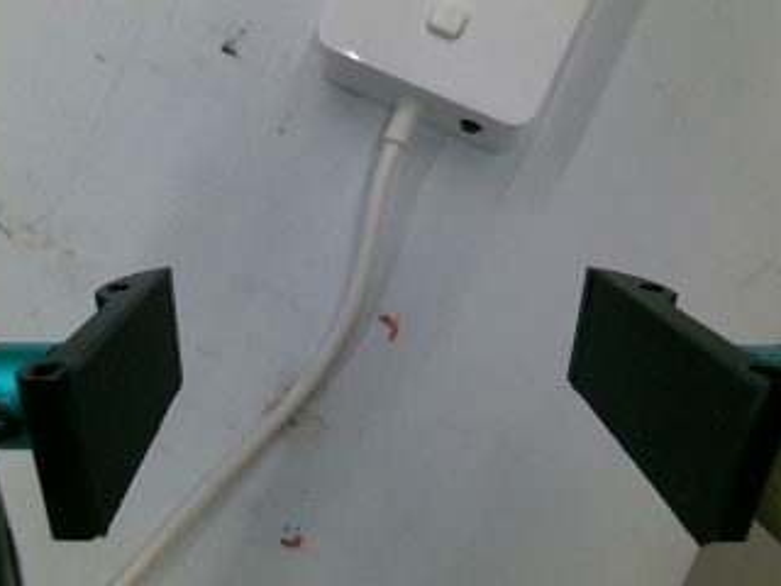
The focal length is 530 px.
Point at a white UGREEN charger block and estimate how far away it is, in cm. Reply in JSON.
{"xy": [467, 54], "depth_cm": 19.0}
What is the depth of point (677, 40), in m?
0.213
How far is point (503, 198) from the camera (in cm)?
21.5
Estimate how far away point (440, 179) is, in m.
0.217
